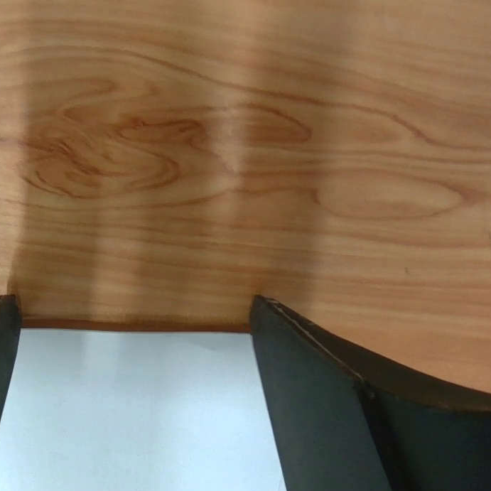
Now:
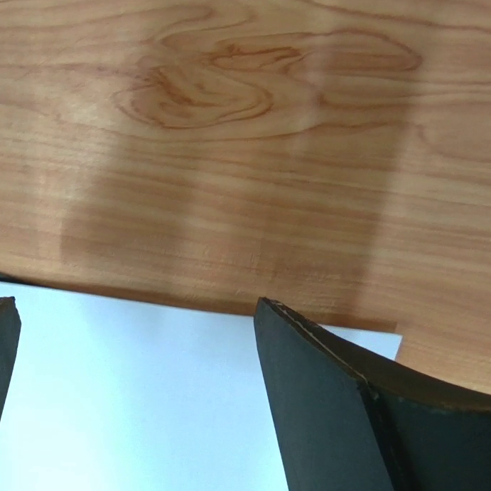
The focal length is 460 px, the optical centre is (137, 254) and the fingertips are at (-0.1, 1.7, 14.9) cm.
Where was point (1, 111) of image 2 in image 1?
out of view
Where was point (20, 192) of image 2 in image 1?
out of view
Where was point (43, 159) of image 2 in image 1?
out of view
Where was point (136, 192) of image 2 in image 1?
[50, 261]
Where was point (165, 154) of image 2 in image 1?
[77, 223]
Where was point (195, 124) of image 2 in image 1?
[105, 193]
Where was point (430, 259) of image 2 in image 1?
[330, 306]
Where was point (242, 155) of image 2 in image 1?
[155, 221]
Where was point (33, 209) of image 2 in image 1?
out of view
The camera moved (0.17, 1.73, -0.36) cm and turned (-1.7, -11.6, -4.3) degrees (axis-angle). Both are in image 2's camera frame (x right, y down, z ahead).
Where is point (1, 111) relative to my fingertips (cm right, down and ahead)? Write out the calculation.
Same point in image 1: out of view, so can't triangulate
Depth by eye ≈ 14.9 cm
Right of the camera = (x − centre x) × depth ÷ focal length = (1 − 137) × 14.9 ÷ 460 = -4.4 cm
Down from the camera = (y − centre y) × depth ÷ focal length = (111 − 254) × 14.9 ÷ 460 = -4.6 cm
From the fingertips = (right, down, depth) − fingertips = (-4.4, -4.6, 14.9) − (-0.1, 1.7, 14.9) = (-4.3, -6.3, 0.0) cm
Between the fingers? no
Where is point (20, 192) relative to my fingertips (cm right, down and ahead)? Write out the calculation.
Same point in image 1: out of view, so can't triangulate
Depth by eye ≈ 16.2 cm
Right of the camera = (x − centre x) × depth ÷ focal length = (20 − 137) × 16.2 ÷ 460 = -4.1 cm
Down from the camera = (y − centre y) × depth ÷ focal length = (192 − 254) × 16.2 ÷ 460 = -2.2 cm
From the fingertips = (right, down, depth) − fingertips = (-4.1, -2.2, 16.2) − (-0.1, 1.7, 14.9) = (-4.0, -3.9, 1.3) cm
Between the fingers? no
